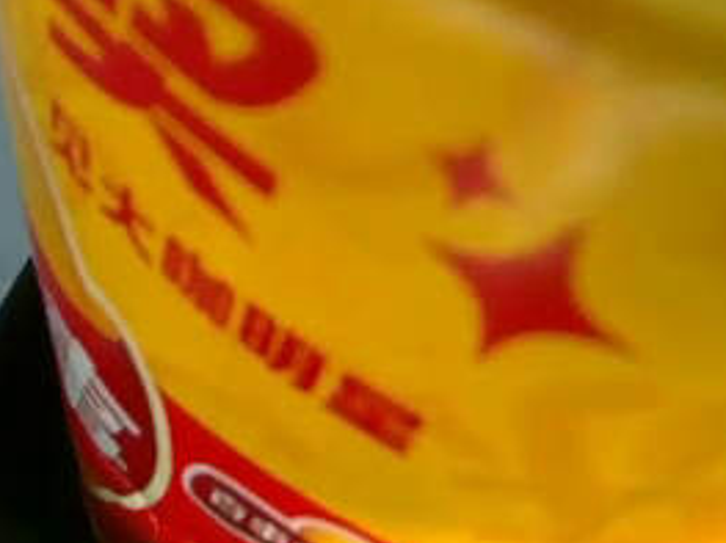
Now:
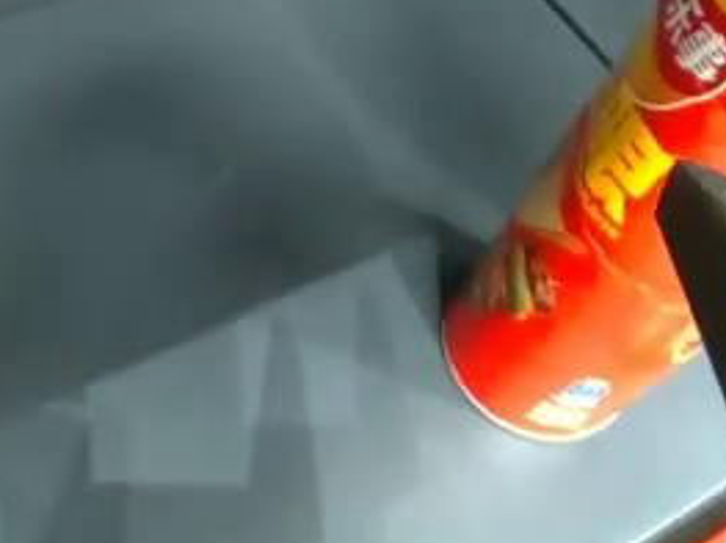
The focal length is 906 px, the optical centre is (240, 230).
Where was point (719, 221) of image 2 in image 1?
on the gripper
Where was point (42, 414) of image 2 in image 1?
out of view
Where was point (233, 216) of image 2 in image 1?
out of view
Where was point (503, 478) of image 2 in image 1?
out of view
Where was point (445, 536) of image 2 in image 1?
out of view
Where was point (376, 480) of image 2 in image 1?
out of view
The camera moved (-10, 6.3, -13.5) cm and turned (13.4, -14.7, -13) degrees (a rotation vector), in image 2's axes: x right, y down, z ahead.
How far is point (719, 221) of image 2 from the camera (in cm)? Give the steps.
In image 1: it moves with the camera, so can't triangulate
Depth ≈ 11.0 cm
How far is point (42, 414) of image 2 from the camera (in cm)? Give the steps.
In image 1: out of view, so can't triangulate
Depth ≈ 28.7 cm
